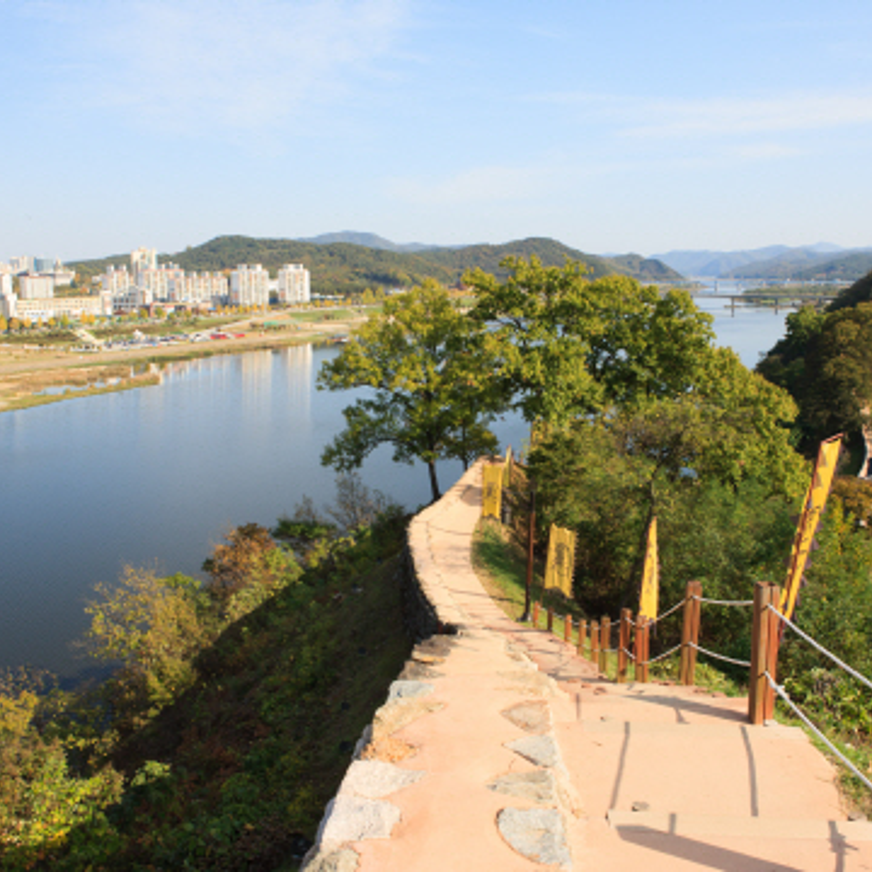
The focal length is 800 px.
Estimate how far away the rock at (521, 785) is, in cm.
412.5
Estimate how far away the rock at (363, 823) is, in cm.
385.4
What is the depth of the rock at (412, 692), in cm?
577.3
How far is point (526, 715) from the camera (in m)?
5.150
